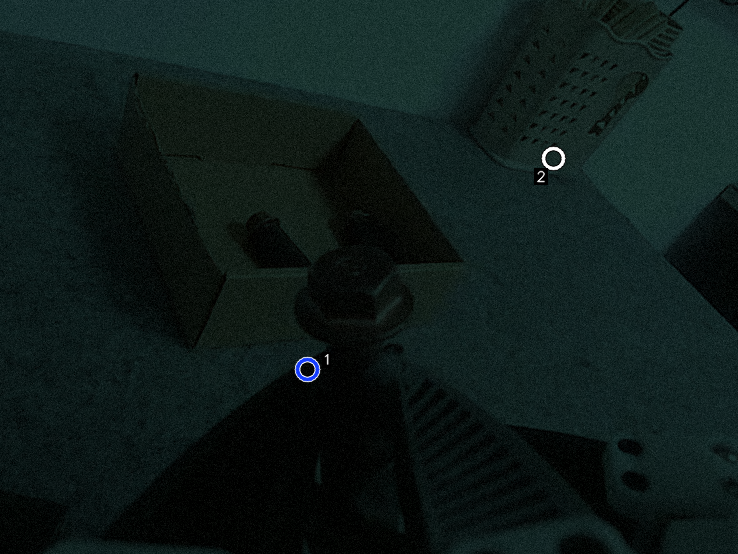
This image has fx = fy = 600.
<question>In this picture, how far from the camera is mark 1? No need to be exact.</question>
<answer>5 inches</answer>
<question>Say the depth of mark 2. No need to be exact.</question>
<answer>24 inches</answer>
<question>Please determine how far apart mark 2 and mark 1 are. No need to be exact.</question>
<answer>22 inches</answer>
